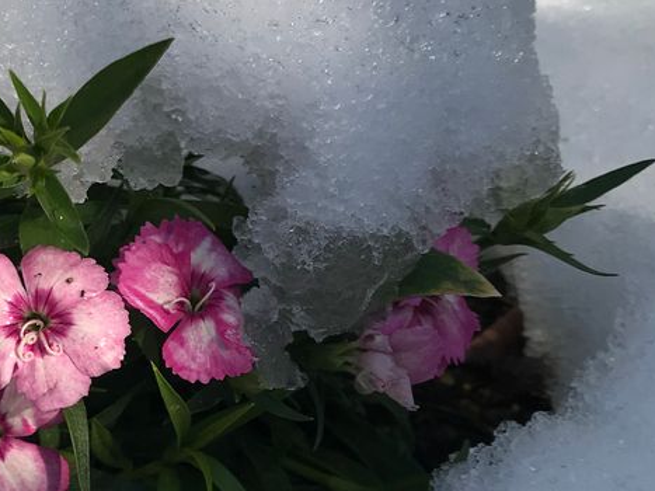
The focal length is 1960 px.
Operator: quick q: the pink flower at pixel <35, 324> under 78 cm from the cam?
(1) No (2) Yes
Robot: 2
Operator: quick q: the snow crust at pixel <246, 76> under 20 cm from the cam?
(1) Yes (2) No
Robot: 2
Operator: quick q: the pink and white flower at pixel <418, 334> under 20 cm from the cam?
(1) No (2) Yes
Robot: 1
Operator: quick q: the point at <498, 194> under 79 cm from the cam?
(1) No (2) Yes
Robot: 2
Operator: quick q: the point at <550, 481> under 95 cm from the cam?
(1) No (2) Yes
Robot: 2
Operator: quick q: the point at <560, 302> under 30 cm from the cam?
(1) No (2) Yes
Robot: 1
